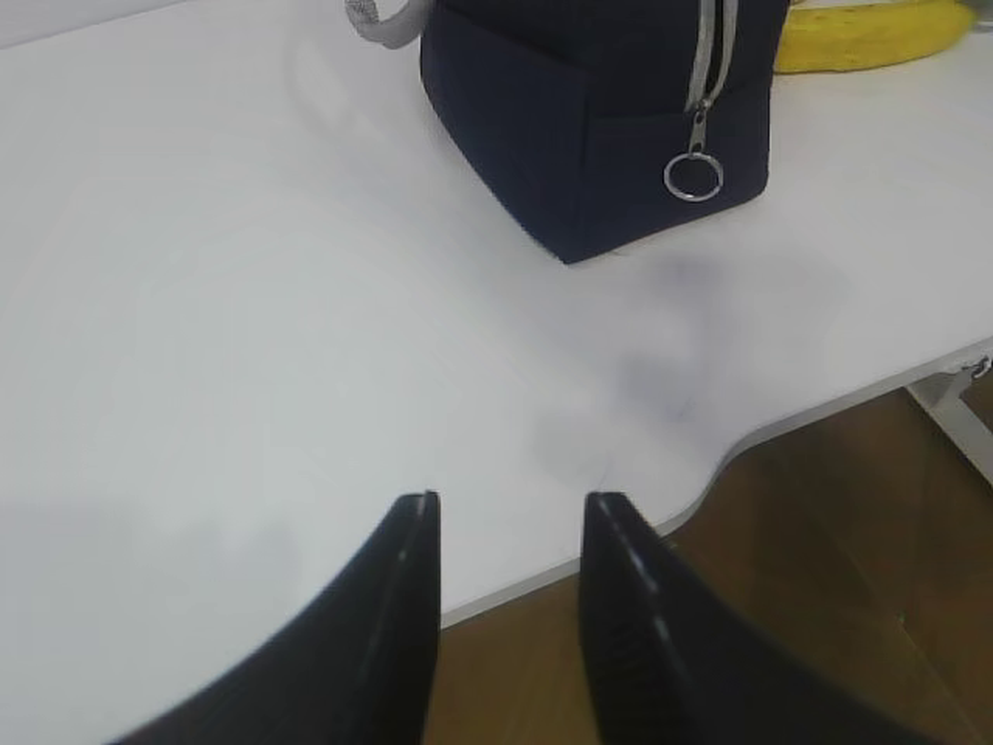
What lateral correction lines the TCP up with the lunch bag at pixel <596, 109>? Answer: Laterally, the lunch bag at pixel <596, 109> lies away from the gripper tips by 0.044 meters right.
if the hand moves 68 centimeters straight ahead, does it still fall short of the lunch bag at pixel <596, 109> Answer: no
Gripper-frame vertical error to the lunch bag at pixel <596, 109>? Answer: The TCP, moving up or down in the gripper's own frame to center on the lunch bag at pixel <596, 109>, needs to go 0.050 meters up.
